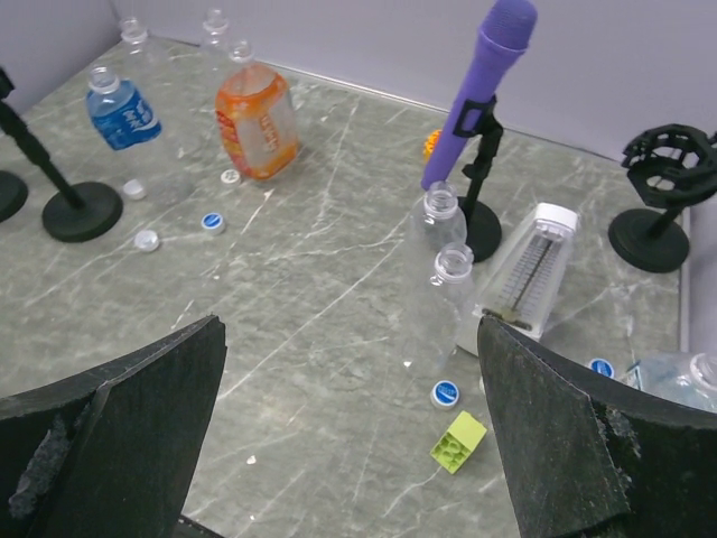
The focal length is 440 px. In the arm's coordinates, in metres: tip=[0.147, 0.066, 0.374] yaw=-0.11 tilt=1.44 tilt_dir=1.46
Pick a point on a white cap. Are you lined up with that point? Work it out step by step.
White cap: pixel (444, 395)
Where the gripper would land if lowered vertically: (369, 472)
Offset right in the picture ≈ 0.085 m
Offset up in the picture ≈ 0.080 m
Picture right, in the arm's axes = (cos(yaw), sin(yaw)) = (cos(-0.11), sin(-0.11)) = (0.994, -0.110)
Picture up, in the arm's axes = (-sin(yaw), cos(yaw)) = (0.110, 0.994)
Move = offset right × picture right + offset up × picture up = 0.085 × (0.994, -0.110) + 0.080 × (0.110, 0.994) = (0.093, 0.070) m
Target = tip + move = (0.147, 0.066) + (0.093, 0.070) = (0.240, 0.136) m
Length of the move = √(0.093² + 0.070²) = 0.116 m
Lined up (within 0.02 m)? 0.116 ≥ 0.02, so no
